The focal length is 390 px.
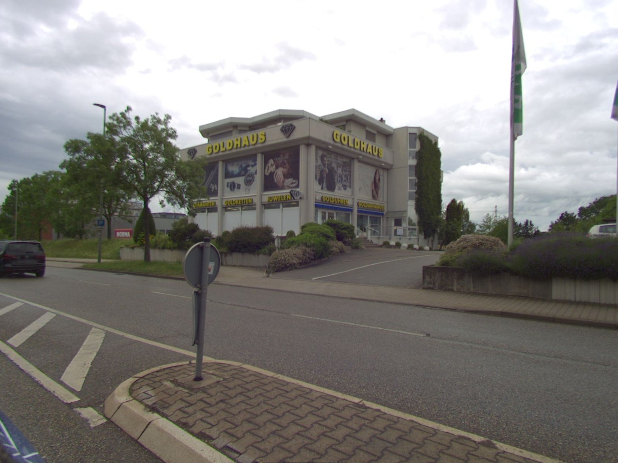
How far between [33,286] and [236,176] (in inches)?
895

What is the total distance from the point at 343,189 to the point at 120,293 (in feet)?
78.8

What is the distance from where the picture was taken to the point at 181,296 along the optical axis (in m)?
11.1

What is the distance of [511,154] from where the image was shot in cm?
1155

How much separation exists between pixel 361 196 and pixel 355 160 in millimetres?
3364

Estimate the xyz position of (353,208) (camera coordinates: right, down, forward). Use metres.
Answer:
(3.98, -1.97, 34.36)

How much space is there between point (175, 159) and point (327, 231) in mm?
9642

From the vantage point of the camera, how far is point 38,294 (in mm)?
11408

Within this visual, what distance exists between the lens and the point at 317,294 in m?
12.0

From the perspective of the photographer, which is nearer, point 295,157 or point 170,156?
point 170,156

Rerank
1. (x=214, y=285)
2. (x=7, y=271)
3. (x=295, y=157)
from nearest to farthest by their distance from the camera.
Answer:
(x=214, y=285)
(x=7, y=271)
(x=295, y=157)

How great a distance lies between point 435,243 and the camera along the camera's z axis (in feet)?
135

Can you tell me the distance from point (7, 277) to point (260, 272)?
1067 centimetres

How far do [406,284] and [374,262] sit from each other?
6286 mm

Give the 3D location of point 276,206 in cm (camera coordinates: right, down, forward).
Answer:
(-289, -213, 3430)

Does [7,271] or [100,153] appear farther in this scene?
[100,153]

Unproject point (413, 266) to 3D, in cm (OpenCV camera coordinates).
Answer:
(465, 152, 1714)

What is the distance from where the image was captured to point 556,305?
9.29 meters

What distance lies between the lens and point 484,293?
1082 cm

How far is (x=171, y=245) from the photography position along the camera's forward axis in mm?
31486

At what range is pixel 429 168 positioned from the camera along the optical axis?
39183 millimetres

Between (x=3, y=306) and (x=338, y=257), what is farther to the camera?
(x=338, y=257)

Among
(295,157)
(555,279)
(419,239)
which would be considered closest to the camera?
(555,279)
